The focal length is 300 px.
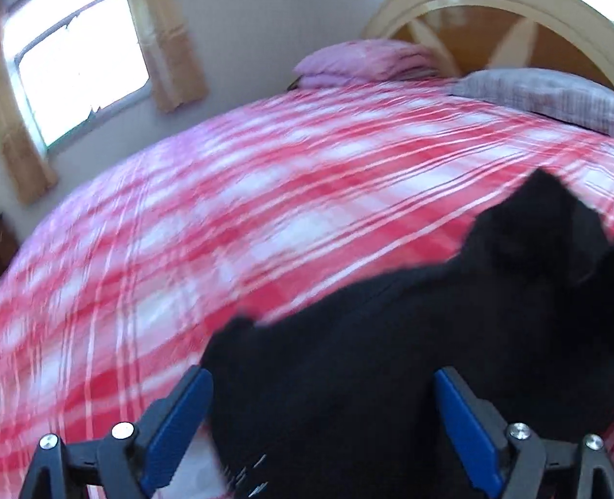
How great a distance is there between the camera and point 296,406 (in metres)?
0.106

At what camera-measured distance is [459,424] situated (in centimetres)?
7.4

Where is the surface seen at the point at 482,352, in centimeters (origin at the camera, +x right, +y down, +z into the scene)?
(7.9, 4.4, 11.1)

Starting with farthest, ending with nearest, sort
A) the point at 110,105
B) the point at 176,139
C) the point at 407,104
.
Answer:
the point at 110,105, the point at 176,139, the point at 407,104

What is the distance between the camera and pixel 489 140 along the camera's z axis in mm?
411

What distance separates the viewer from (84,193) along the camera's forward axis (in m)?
0.951

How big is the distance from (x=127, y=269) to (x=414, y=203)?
346mm

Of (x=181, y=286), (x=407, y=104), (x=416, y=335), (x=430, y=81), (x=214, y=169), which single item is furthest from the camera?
(x=430, y=81)

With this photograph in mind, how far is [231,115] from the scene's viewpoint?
3.726ft

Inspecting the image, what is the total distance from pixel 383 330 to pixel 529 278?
97mm

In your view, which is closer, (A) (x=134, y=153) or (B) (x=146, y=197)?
(B) (x=146, y=197)

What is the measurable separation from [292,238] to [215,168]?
334 mm

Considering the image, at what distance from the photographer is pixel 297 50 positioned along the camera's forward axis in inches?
74.62

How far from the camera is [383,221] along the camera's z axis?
274 mm

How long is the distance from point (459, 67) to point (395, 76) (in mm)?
328

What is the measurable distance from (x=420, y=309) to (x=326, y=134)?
0.499 metres

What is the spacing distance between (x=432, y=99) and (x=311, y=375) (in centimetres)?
79.7

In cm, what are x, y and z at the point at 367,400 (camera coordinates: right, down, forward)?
(2.2, 5.6, 9.9)

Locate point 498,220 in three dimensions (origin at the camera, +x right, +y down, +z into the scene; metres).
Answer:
(0.118, -0.021, 0.158)

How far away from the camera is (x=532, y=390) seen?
10.1 cm

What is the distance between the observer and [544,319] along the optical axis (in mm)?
117

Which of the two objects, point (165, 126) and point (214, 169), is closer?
point (214, 169)
